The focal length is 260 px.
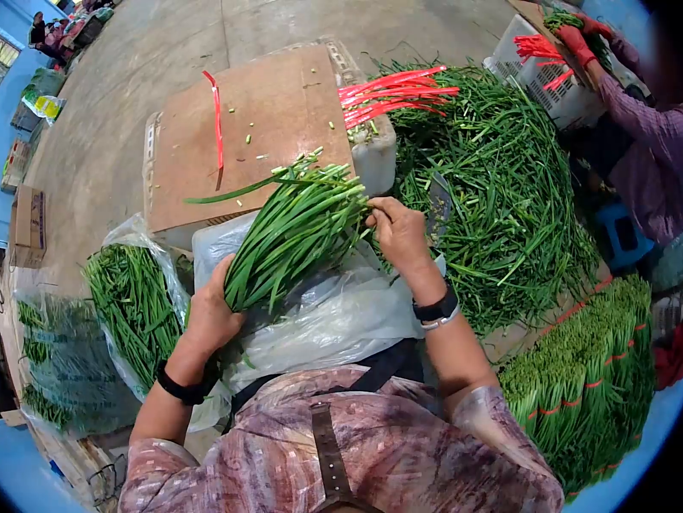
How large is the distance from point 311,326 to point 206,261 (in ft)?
0.63

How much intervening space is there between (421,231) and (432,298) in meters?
0.09

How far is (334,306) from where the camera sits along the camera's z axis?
1.237 feet

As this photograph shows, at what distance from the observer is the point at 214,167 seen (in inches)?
17.71

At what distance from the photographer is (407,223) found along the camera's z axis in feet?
1.03

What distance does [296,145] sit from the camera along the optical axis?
1.468 feet

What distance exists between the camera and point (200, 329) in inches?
11.53

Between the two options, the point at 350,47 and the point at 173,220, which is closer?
the point at 173,220

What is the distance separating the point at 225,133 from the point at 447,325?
1.719 feet

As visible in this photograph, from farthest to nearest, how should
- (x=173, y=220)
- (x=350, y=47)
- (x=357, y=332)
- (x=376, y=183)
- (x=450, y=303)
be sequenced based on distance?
(x=350, y=47)
(x=376, y=183)
(x=173, y=220)
(x=357, y=332)
(x=450, y=303)

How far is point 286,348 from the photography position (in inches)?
13.89

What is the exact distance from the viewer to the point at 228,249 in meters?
0.38

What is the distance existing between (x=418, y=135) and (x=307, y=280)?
544 mm

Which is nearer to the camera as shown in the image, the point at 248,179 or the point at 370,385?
the point at 370,385

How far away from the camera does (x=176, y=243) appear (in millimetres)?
504

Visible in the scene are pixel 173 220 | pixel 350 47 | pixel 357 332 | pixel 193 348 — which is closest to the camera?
pixel 193 348

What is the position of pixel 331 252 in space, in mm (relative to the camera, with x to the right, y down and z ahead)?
(-14, -6, 372)

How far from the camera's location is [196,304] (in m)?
0.30

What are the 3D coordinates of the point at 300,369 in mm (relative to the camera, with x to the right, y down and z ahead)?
(-57, 167, 359)

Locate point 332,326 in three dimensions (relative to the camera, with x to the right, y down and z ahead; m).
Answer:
(-0.012, 0.098, 0.361)

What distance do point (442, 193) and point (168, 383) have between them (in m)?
0.67

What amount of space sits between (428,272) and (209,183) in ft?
1.38

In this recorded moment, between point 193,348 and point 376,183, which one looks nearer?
point 193,348
